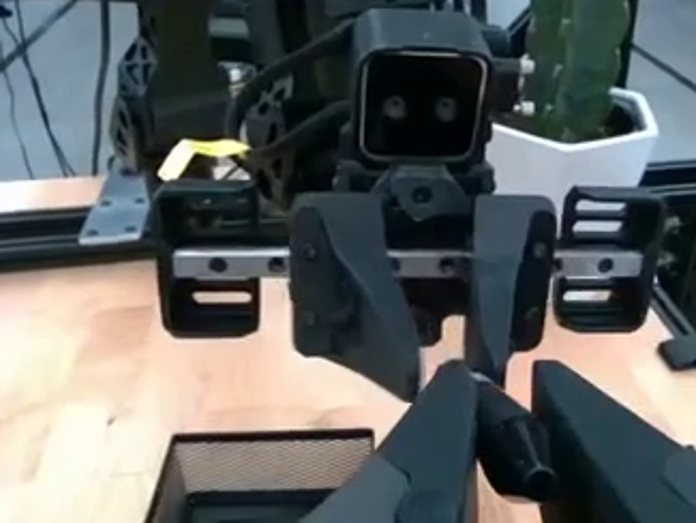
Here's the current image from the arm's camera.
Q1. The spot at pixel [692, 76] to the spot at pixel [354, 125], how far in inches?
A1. 146.1

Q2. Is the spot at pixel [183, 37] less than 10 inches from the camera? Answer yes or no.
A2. No

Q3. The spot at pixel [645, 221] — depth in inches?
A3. 10.0

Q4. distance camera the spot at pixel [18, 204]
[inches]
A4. 26.7

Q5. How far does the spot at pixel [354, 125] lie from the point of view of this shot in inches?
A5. 10.2

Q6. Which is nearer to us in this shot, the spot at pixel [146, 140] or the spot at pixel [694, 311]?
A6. spot at pixel [146, 140]

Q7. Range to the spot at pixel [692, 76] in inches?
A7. 133.3

